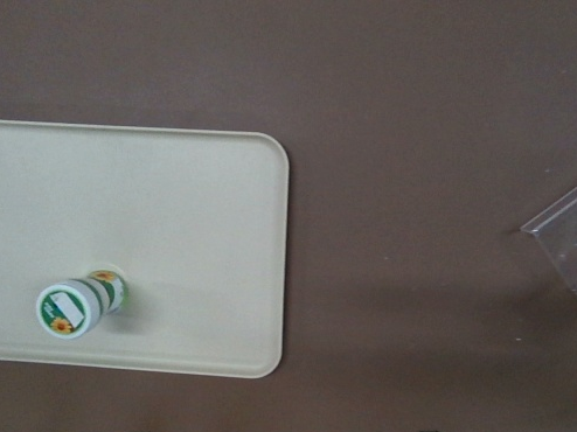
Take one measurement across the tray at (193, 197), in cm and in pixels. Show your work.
Real span ≈ 27.4 cm
Opposite edges: (103, 367), (115, 127)
Span in pixels = sqrt((115 - 103)^2 + (367 - 127)^2) = 240 px
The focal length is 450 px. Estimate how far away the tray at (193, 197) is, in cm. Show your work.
Distance = focal length * real span / span in pixels = 450 * 27.4 / 240 = 51.4 cm
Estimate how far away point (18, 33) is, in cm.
45.6
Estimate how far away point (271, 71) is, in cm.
45.2
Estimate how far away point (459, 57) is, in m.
0.44
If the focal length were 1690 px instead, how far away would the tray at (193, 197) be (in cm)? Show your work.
Distance = focal length * real span / span in pixels = 1690 * 27.4 / 240 = 192.9 cm
